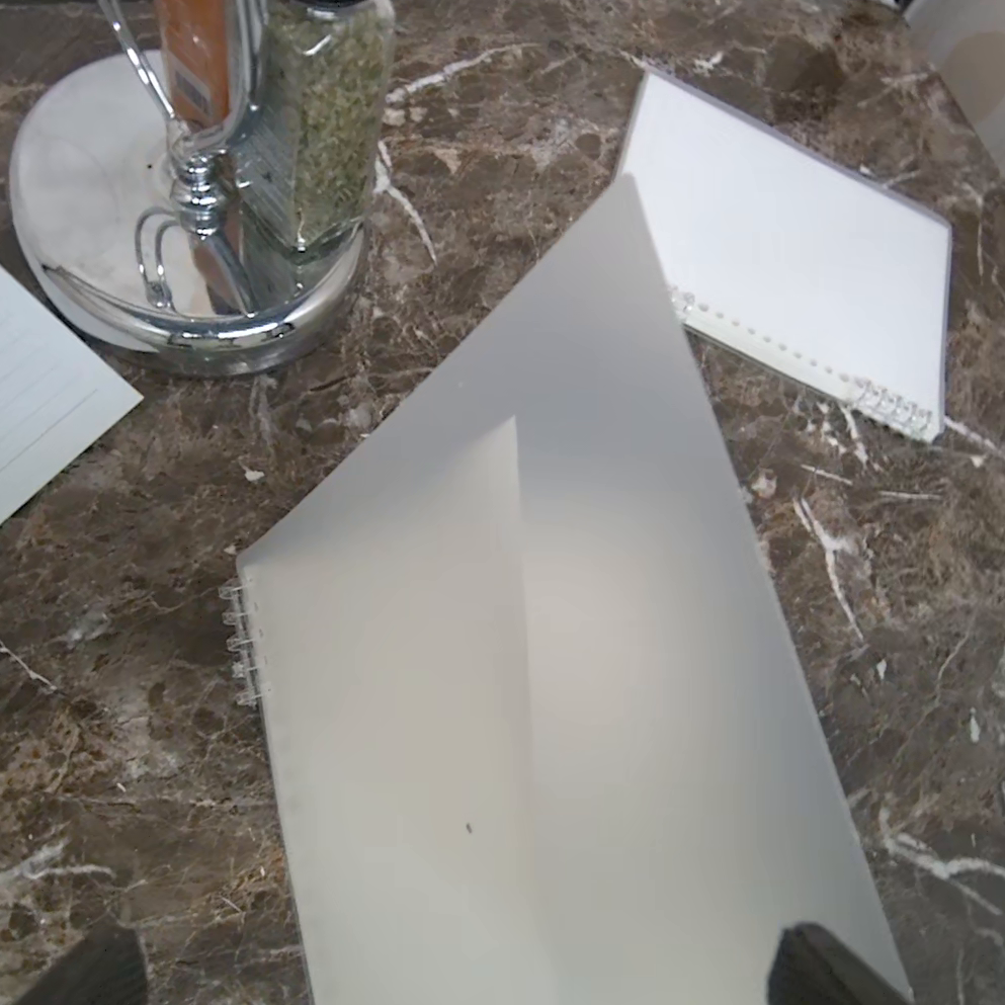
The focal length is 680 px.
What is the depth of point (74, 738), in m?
0.233
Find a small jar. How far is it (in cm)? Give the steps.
Position in the image: (310, 139)
Edges: (255, 100), (380, 118)
Apparent size = √((380 − 255)² + (118 − 100)²) = 126 px
Real size ≈ 4.4 cm
Distance = focal length × real size / apparent size = 680 × 4.4 / 126 = 23.7 cm
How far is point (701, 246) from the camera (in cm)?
36.3
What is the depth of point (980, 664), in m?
0.337
